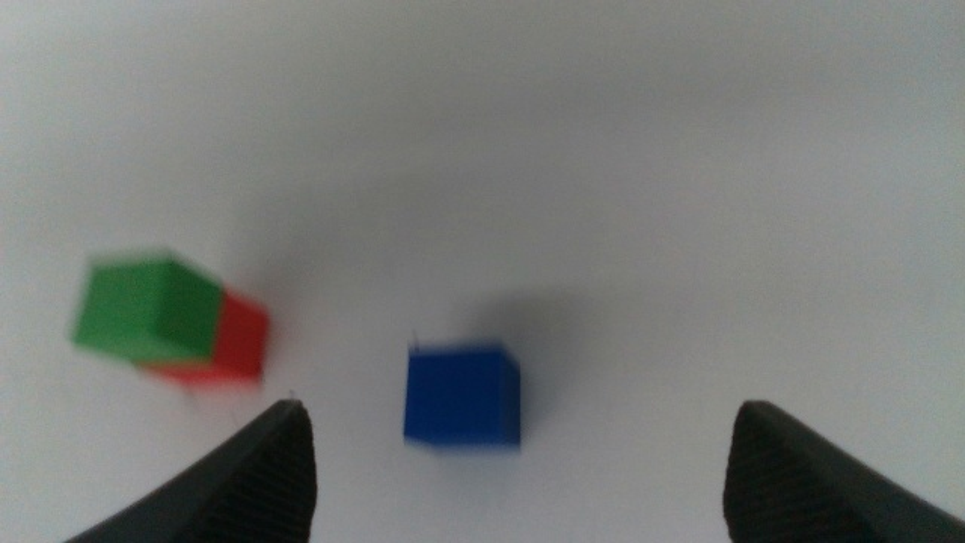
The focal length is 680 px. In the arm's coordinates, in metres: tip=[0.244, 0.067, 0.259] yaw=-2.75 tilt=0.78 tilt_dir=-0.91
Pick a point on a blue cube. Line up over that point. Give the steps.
Blue cube: pixel (463, 395)
Spot straight below the gripper: (626, 520)
Gap right in the image ≈ -0.069 m
Gap up in the image ≈ 0.055 m
Image right, in the arm's axes = (cos(yaw), sin(yaw)) = (cos(-2.75), sin(-2.75)) = (-0.924, -0.382)
Image up, in the arm's axes = (-sin(yaw), cos(yaw)) = (0.382, -0.924)
Move = gap right · image right + gap up · image up = -0.069 · (-0.924, -0.382) + 0.055 · (0.382, -0.924) = (0.085, -0.024) m
New position = tip + move = (0.244, 0.067) + (0.085, -0.024) = (0.329, 0.043) m
Length of the move = √(0.085² + (-0.024)²) = 0.088 m
Lined up to begin with (within 0.02 m)? 0.088 ≥ 0.02, so no
